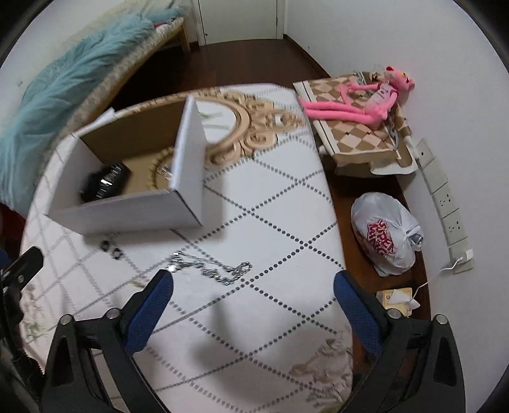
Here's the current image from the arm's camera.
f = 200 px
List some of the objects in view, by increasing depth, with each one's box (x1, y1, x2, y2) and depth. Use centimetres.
- bed: [21, 84, 352, 413], 14.4 cm
- silver chain necklace: [166, 251, 252, 286], 17.4 cm
- small black earring: [100, 240, 110, 252], 18.1 cm
- white cardboard box: [47, 96, 206, 235], 20.6 cm
- white plastic bag: [351, 192, 423, 277], 43.6 cm
- pink panther plush toy: [299, 66, 415, 130], 44.1 cm

